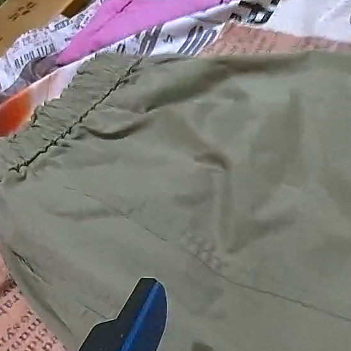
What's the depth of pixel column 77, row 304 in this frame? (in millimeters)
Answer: 178 mm
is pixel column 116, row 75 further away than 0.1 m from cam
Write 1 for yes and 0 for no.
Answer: 1
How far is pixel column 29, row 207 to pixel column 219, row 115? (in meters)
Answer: 0.131 m
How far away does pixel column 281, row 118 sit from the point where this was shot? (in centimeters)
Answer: 23.3 cm
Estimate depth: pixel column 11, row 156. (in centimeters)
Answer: 25.4 cm
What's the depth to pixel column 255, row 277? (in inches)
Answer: 6.8 in
